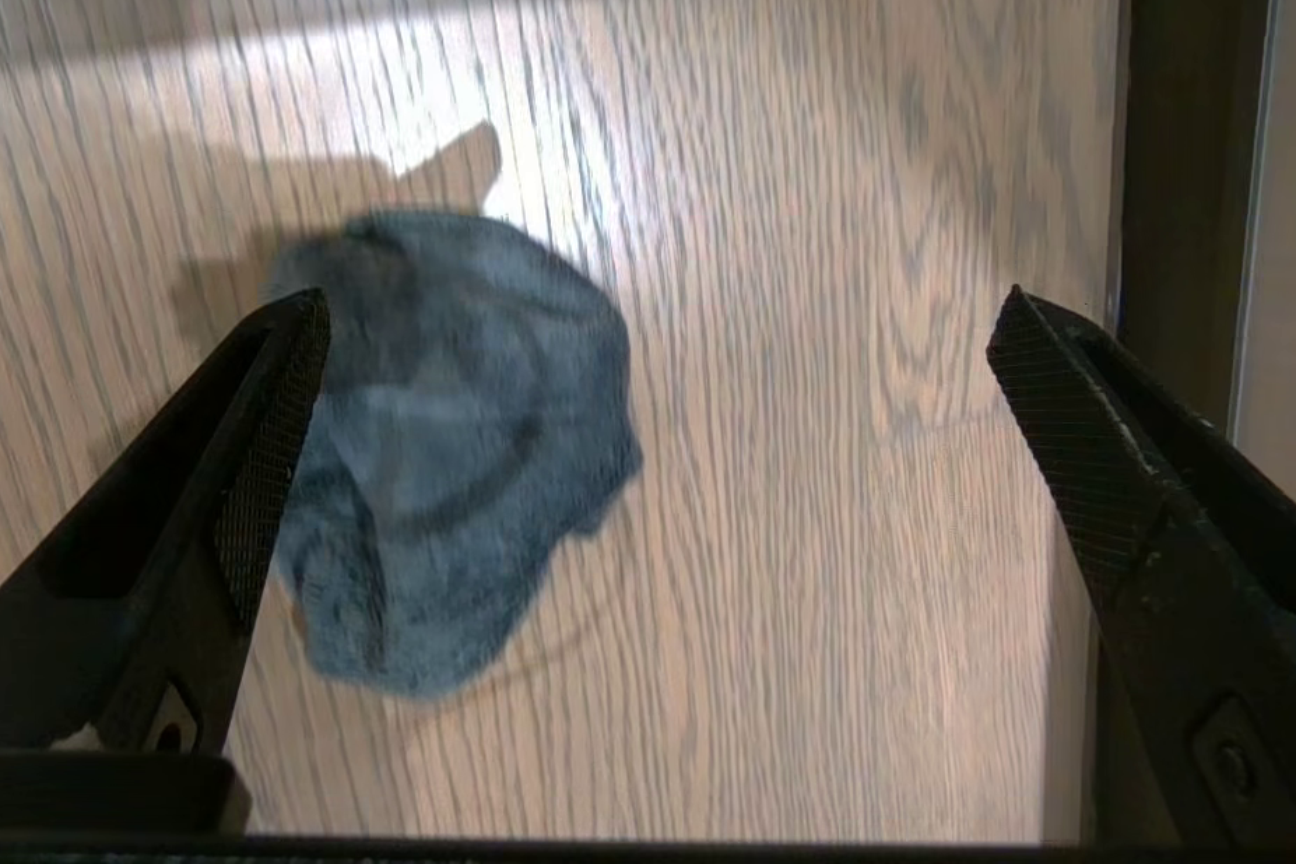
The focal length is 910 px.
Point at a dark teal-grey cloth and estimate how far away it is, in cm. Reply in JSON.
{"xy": [471, 456], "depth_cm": 25.4}
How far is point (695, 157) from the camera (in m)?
0.322
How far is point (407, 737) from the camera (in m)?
0.336
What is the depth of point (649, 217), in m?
0.321
